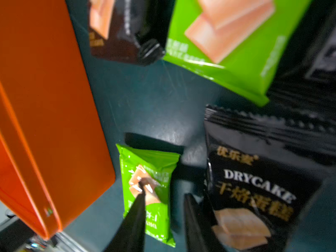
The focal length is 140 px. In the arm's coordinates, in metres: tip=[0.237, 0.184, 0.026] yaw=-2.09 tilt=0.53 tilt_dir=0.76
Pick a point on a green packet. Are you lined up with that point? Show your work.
Green packet: at (152, 166)
Spot straight below the gripper: (162, 200)
Offset right in the image ~ -0.007 m
Offset up in the image ~ 0.025 m
Image right, in the arm's axes = (cos(yaw), sin(yaw)) = (cos(-2.09), sin(-2.09)) = (-0.496, -0.868)
Image up, in the arm's axes = (-sin(yaw), cos(yaw)) = (0.868, -0.496)
Move = offset right * image right + offset up * image up = -0.007 * (-0.496, -0.868) + 0.025 * (0.868, -0.496) = (0.025, -0.006) m
Target = tip + move = (0.237, 0.184) + (0.025, -0.006) = (0.262, 0.178) m
Distance to move = sqrt(0.025**2 + (-0.006)**2) = 0.026 m
Lined up (within 0.02 m)? 0.026 >= 0.02, so no
